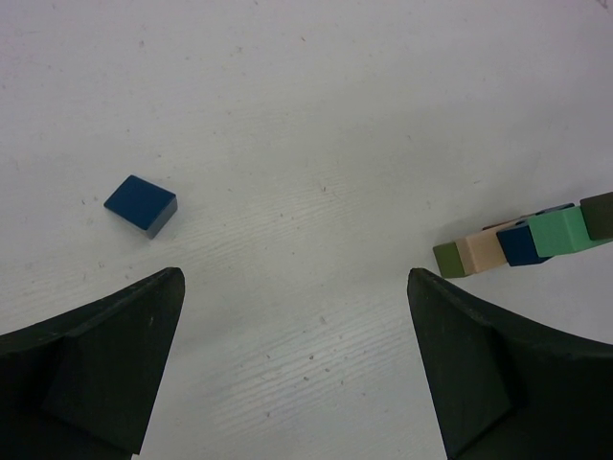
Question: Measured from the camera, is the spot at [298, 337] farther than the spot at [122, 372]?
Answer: yes

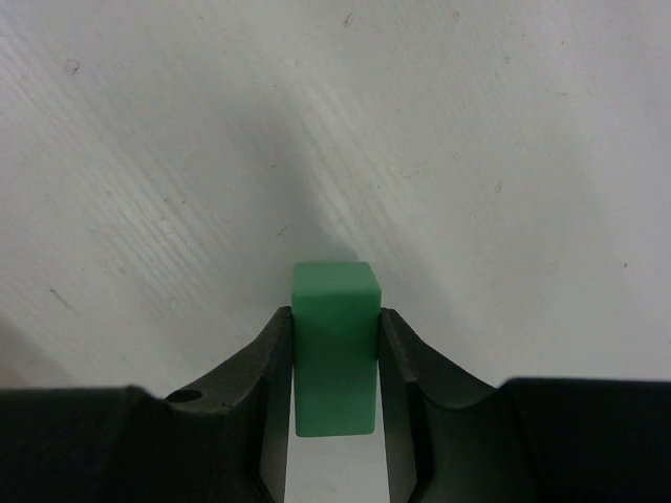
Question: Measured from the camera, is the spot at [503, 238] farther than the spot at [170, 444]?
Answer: yes

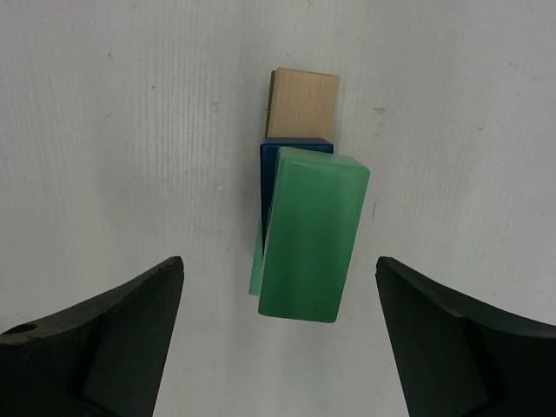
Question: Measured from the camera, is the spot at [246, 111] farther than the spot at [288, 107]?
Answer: yes

